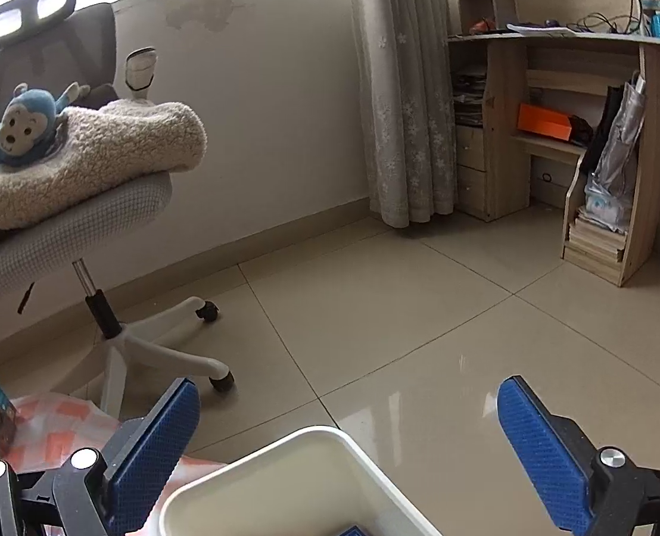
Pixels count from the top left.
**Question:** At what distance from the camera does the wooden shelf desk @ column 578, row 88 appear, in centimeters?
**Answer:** 96

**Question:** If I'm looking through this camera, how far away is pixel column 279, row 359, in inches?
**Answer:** 34

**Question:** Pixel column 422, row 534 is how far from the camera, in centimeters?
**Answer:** 24

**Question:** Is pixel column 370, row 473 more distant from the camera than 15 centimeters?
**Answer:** Yes.

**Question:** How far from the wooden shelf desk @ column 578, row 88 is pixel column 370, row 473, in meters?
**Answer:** 1.34

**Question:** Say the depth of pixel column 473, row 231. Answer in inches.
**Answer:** 50

